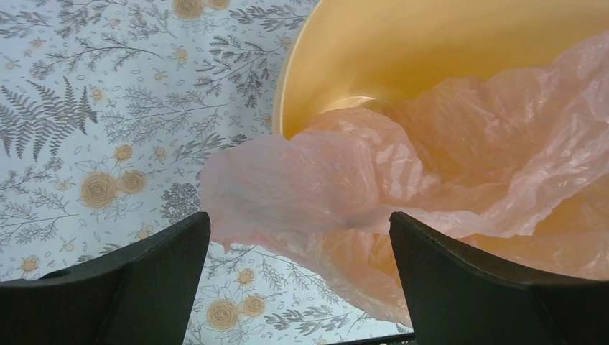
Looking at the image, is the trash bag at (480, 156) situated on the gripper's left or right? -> Right, I think.
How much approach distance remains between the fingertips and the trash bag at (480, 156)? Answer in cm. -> 7.1cm from the fingertips.
